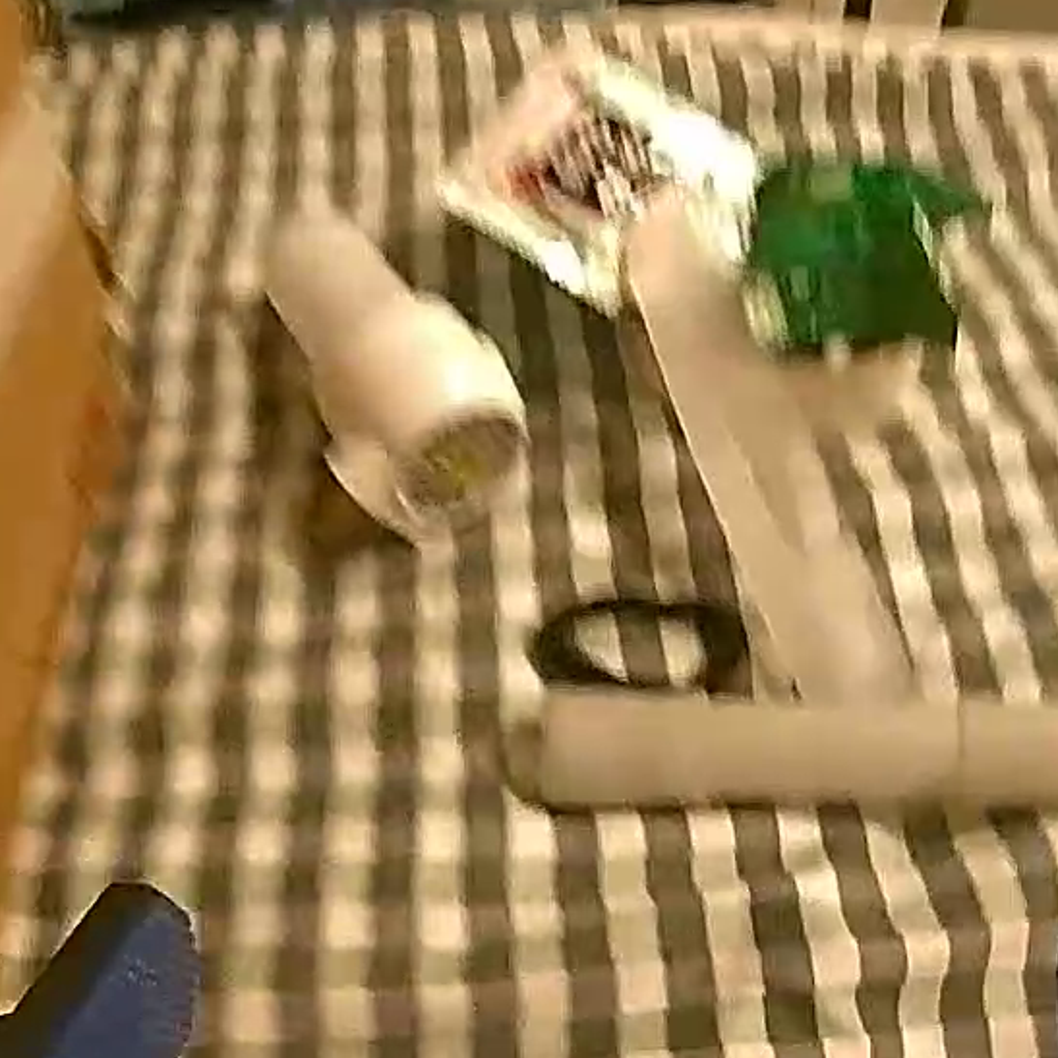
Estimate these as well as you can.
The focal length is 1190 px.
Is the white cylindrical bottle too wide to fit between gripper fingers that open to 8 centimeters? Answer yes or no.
no

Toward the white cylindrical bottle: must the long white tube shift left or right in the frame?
left

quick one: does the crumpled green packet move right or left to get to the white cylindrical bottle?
left

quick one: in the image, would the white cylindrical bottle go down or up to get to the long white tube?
down

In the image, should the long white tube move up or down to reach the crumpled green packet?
up

